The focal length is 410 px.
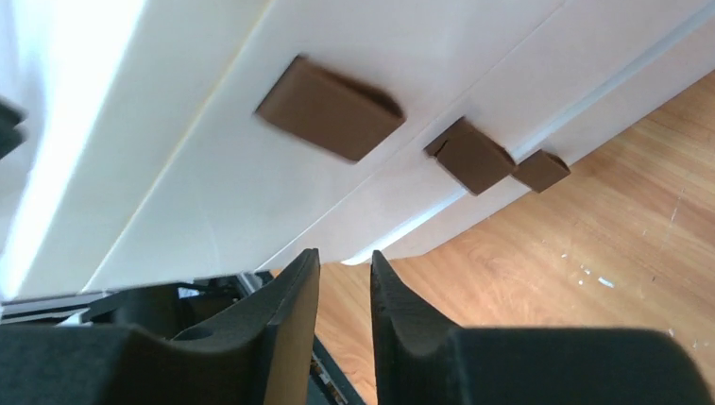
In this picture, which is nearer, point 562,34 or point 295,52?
point 295,52

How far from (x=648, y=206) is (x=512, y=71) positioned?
0.150 metres

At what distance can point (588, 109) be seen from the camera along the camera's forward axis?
0.180 metres

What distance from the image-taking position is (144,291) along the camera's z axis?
0.379m

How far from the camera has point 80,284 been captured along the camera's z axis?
0.475ft

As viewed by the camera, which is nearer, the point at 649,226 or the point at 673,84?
the point at 673,84

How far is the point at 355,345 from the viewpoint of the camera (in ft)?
1.194

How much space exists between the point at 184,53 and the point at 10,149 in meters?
0.106

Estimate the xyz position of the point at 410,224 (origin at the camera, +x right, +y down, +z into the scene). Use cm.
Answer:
(3.0, 1.2, 23.1)

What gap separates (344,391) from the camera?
37.5cm

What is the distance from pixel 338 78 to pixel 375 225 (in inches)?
4.63

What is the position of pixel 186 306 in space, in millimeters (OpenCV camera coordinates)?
(-178, 108, 420)

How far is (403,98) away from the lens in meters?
0.119

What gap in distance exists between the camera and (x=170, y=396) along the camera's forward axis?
43 mm

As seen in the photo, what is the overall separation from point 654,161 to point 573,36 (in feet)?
0.448

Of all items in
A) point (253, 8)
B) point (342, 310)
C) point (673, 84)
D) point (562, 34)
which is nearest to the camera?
point (253, 8)

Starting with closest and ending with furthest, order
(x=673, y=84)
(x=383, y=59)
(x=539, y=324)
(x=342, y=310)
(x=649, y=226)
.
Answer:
(x=383, y=59), (x=673, y=84), (x=649, y=226), (x=539, y=324), (x=342, y=310)

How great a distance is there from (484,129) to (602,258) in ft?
0.445

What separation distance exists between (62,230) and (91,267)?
2.8cm

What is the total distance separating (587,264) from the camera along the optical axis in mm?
241

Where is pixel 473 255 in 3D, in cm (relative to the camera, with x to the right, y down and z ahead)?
(8.3, 3.8, 29.0)

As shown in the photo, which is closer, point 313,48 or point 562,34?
point 313,48

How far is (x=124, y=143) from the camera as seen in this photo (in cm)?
9.4
